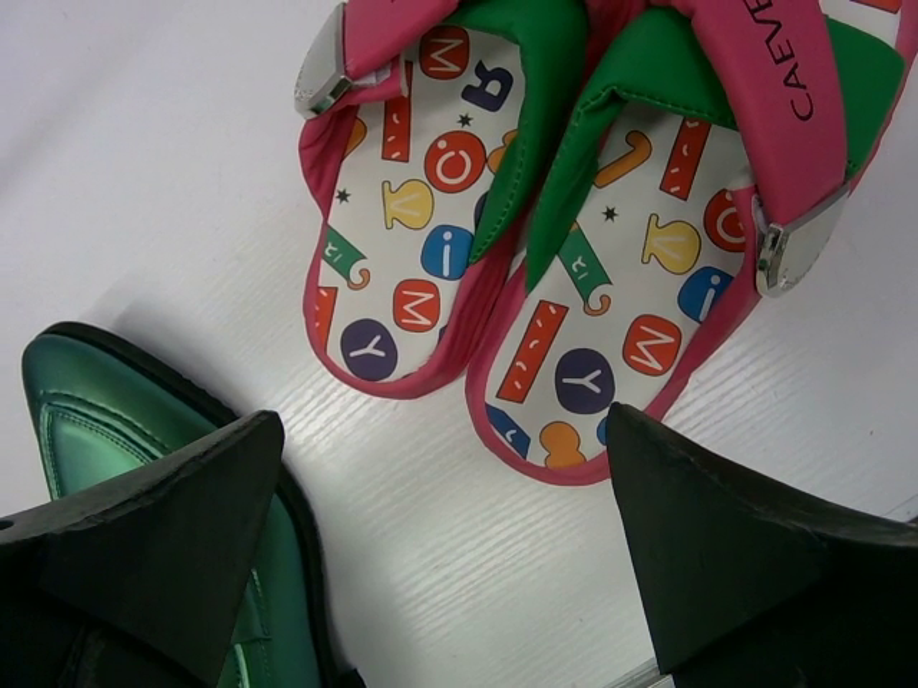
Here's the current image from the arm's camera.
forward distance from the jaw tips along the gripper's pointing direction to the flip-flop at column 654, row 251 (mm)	88
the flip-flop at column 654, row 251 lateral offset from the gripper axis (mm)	81 to the right
